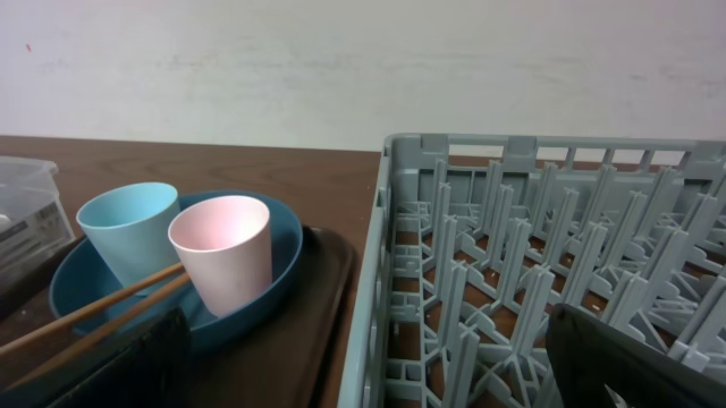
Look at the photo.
**If the hand sits mid-frame, which side of it, right or left, has more room to spare because of the pinkish-white cup at (220, 228)?**
right

**To line up the gripper with the light blue cup at (140, 221), which way, left or right, should the gripper be moved in the camera's view?**
left

